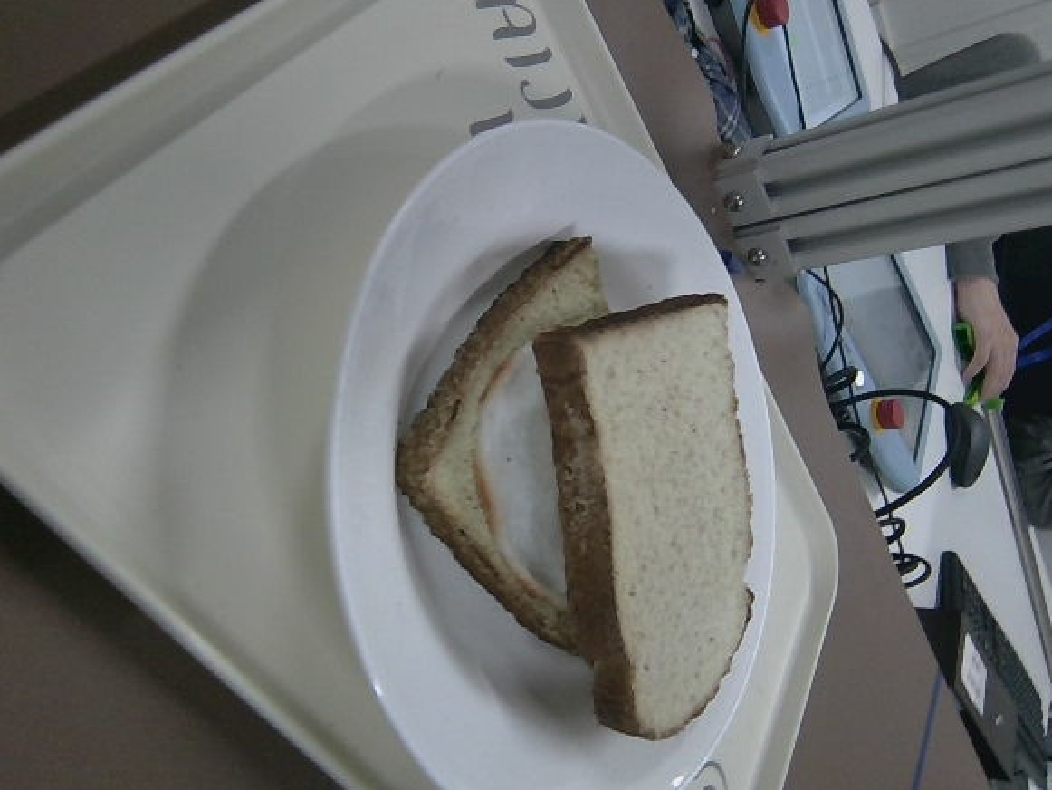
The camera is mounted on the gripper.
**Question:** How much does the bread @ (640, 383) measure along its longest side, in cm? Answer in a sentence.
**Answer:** The object referred to as the bread @ (640, 383) is roughly 13.5 cm long.

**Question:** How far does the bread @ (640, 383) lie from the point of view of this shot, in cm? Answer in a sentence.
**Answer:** The camera is separated from the bread @ (640, 383) by 26.2 cm.

